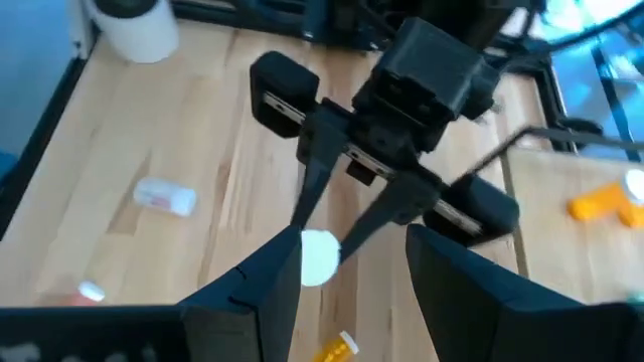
Could you check if the surface at (89, 52) is closer to the camera than 30 centimeters? Reply YES or NO. NO
From the camera, how far is the surface at (440, 155) (centimeters)? 49.2 centimeters
what depth is the surface at (625, 207) at
Answer in centimeters. 30.8 centimeters
How far are the surface at (111, 139) and the surface at (89, 52) from each other (centimeters)? 15.2 centimeters
Is it the surface at (291, 267) or the surface at (111, 139) that's farther from the camera? The surface at (111, 139)
What's the distance to the surface at (469, 97) from the camera position (centimeters)? 19.4 centimeters
What's the range from the camera to the surface at (523, 343) (centimeters)? 5.3 centimeters
